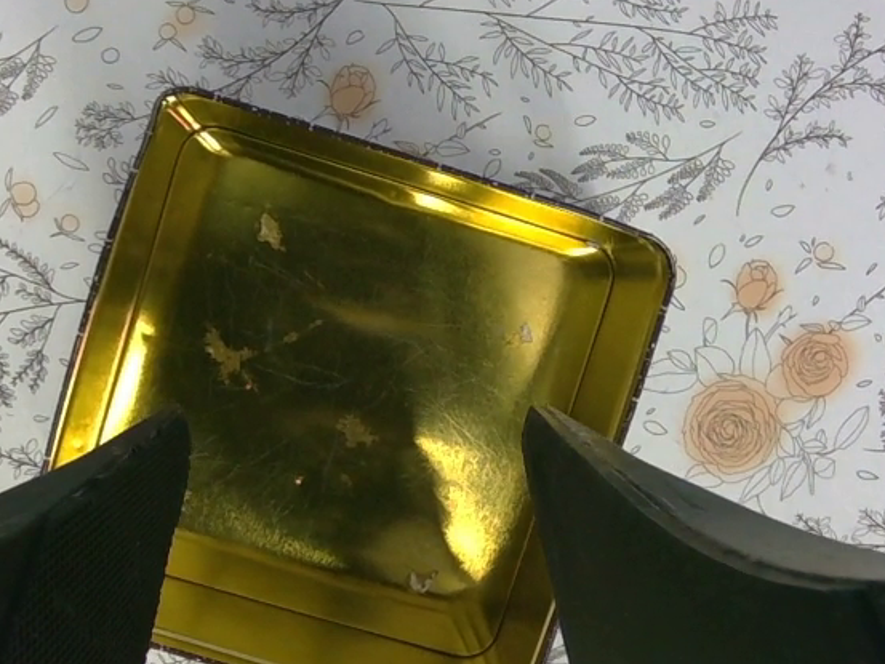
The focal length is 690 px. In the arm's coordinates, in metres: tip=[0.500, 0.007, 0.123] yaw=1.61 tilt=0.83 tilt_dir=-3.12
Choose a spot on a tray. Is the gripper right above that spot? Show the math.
Tray: pixel (352, 300)
Where the gripper would land: (355, 373)
Offset right in the picture ≈ -0.001 m
Offset up in the picture ≈ 0.028 m
Picture right, in the arm's axes = (cos(yaw), sin(yaw)) = (cos(1.61), sin(1.61)) = (-0.039, 0.999)
Picture up, in the arm's axes = (-sin(yaw), cos(yaw)) = (-0.999, -0.039)
Move = offset right * picture right + offset up * picture up = -0.001 * (-0.039, 0.999) + 0.028 * (-0.999, -0.039) = (-0.028, -0.002) m
New position = tip + move = (0.500, 0.007) + (-0.028, -0.002) = (0.472, 0.005) m
Length of the move = sqrt((-0.028)^2 + (-0.002)^2) = 0.028 m
Lined up (within 0.02 m)? 0.028 >= 0.02, so no
